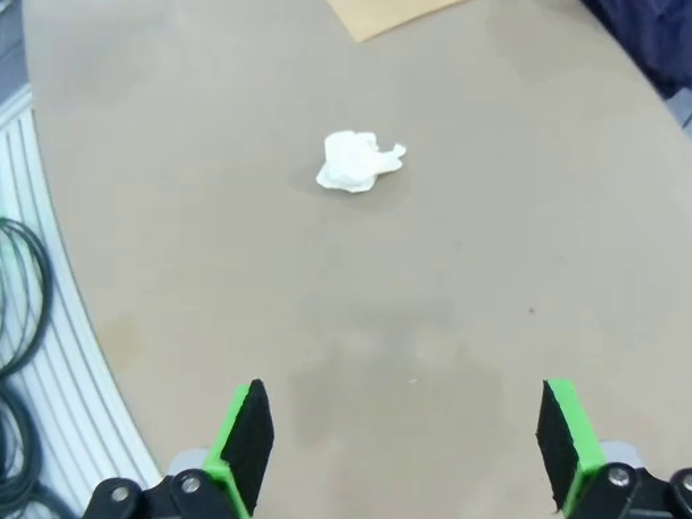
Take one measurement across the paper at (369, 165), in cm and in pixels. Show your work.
Actual size ≈ 6.0 cm
Opposite edges: (325, 155), (395, 171)
Size in the image = sqrt((395 - 325)^2 + (171 - 155)^2) = 72 px
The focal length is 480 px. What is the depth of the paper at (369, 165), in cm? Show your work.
Depth = focal length * actual size / size in the image = 480 * 6.0 / 72 = 40.0 cm
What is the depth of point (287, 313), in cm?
37.8
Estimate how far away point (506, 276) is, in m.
0.39
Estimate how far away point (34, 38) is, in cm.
42.4
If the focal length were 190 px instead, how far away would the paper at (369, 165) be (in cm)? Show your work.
Depth = focal length * actual size / size in the image = 190 * 6.0 / 72 = 15.8 cm
